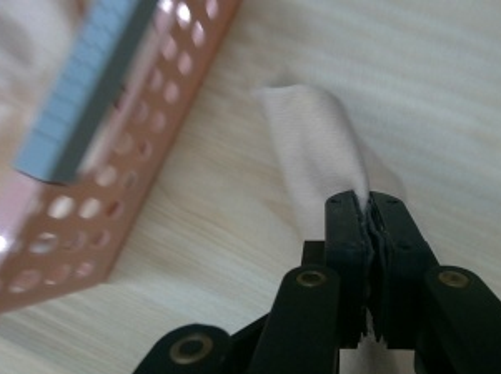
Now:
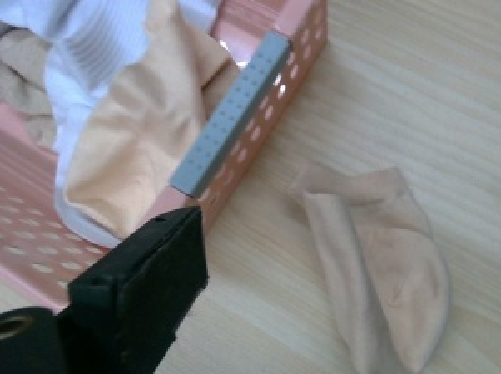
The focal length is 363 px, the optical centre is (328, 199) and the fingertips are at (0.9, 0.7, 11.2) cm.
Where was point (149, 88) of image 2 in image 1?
[4, 42]
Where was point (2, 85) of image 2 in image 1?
out of view
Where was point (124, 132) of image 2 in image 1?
out of view
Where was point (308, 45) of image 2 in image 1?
out of view
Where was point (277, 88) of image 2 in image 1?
[189, 29]
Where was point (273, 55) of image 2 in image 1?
out of view
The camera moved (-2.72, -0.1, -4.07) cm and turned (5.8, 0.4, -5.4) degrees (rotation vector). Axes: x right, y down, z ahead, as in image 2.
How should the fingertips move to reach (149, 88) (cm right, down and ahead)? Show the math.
Same point in image 1: (4, 42)
Lens distortion: small
Corrected for the turn = (4, 42) rotated by (-5.8, -0.4, 5.4) degrees = (27, 55)
Disparity in x = 27 − 149 = -122 px
Pixels from centre = 27 − 328 = -301 px
Depth = (focal length × move right − pixels from centre × move ahead) ÷ disparity = (363 × (-2.72) − (-301) × (-4.07)) ÷ (-122) = (-987.36 − 1225.07) ÷ (-122) = -2212.43 ÷ (-122) = 18.1 cm
Right of the camera = (x − centre x) × depth ÷ focal length = (149 − 328) × 18.1 ÷ 363 = -8.9 cm
Down from the camera = (y − centre y) × depth ÷ focal length = (88 − 199) × 18.1 ÷ 363 = -5.5 cm
From the fingertips = (right, down, depth) − fingertips = (-8.9, -5.5, 18.1) − (0.9, 0.7, 11.2) = (-9.8, -6.2, 6.9) cm
Between the fingers? no
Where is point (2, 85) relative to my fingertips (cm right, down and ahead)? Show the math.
Same point in image 1: out of view, so can't triangulate
Depth ≈ 22.9 cm
Right of the camera ≈ -20.8 cm
Down from the camera ≈ -7.2 cm
From the fingertips = (right, down, depth) − fingertips = (-20.8, -7.2, 22.9) − (0.9, 0.7, 11.2) = (-21.7, -7.9, 11.7) cm
Between the fingers? no
